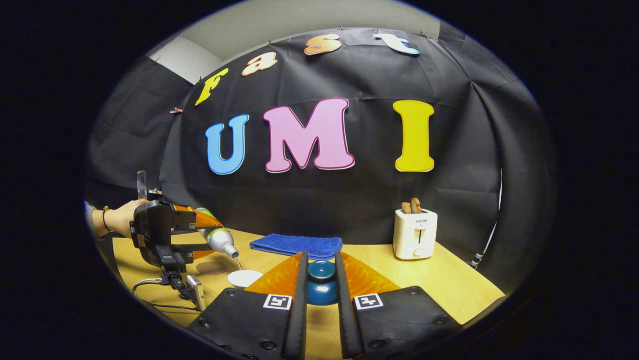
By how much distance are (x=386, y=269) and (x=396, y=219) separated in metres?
0.22

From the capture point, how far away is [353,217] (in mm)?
606

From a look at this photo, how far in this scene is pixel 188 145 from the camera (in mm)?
856

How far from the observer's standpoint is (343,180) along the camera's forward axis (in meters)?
0.59

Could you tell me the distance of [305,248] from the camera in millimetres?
553

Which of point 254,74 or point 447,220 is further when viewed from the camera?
point 254,74

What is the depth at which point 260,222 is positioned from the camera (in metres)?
0.73

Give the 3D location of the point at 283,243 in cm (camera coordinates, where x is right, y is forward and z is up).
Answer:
(-15.5, 60.2, -27.5)

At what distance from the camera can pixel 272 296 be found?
0.06 metres

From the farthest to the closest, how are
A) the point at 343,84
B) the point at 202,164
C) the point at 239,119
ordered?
1. the point at 202,164
2. the point at 239,119
3. the point at 343,84

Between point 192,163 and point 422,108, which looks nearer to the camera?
point 422,108

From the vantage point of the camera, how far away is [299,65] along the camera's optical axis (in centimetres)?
63.0

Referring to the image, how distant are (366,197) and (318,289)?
0.52 meters

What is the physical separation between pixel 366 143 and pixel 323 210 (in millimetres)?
338

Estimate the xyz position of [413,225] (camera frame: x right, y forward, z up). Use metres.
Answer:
(0.249, 0.368, -0.126)

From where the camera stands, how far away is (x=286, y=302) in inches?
2.27

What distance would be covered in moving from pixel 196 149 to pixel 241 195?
22.28 inches

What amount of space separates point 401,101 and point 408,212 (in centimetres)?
45.3

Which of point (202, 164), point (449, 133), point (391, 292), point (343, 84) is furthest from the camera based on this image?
point (202, 164)

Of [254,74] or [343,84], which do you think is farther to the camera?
[254,74]

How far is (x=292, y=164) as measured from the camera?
0.64m

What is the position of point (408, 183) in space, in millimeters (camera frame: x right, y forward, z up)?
(312, 513, 0)

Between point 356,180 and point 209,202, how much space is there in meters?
0.85
